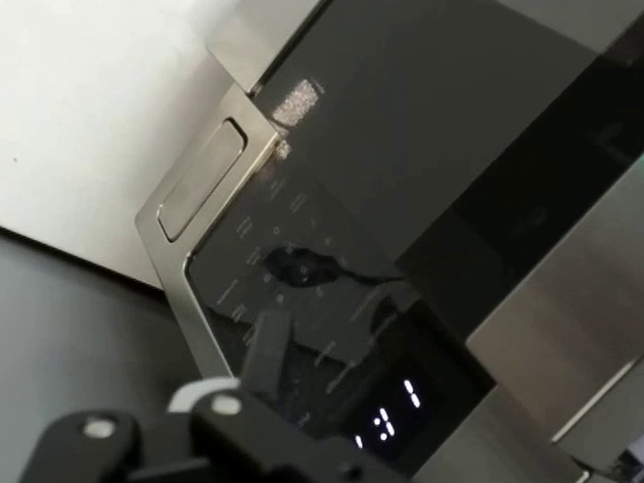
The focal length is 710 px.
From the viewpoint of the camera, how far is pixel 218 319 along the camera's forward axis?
1.037 ft

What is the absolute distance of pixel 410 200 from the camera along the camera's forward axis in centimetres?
23.6

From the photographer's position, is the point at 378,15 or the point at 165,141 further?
the point at 165,141

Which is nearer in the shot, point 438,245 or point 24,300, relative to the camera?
point 438,245

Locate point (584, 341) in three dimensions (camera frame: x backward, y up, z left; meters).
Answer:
(-0.176, -0.025, -0.066)

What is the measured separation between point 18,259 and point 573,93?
0.324 m

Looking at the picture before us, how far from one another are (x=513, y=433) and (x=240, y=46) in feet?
0.751

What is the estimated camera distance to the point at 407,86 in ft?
0.851

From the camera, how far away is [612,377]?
0.553 feet

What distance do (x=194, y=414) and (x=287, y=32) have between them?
24.3 centimetres

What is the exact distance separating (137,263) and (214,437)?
0.350 metres

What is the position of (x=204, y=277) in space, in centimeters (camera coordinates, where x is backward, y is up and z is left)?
(-33.5, -1.7, 5.5)

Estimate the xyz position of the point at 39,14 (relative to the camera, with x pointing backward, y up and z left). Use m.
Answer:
(-0.345, 0.107, 0.134)

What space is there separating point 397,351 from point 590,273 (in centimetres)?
8.3

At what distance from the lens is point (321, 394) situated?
26.1 centimetres

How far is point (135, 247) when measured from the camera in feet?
1.437

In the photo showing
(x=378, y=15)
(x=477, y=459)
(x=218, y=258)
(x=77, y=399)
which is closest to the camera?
(x=477, y=459)

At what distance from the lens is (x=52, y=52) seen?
35.7cm

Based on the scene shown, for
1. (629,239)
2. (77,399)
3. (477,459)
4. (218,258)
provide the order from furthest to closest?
(77,399) > (218,258) > (477,459) > (629,239)

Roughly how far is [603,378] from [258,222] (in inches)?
7.33

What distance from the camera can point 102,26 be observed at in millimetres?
360

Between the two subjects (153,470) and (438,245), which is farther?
(438,245)

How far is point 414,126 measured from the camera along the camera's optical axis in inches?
9.79
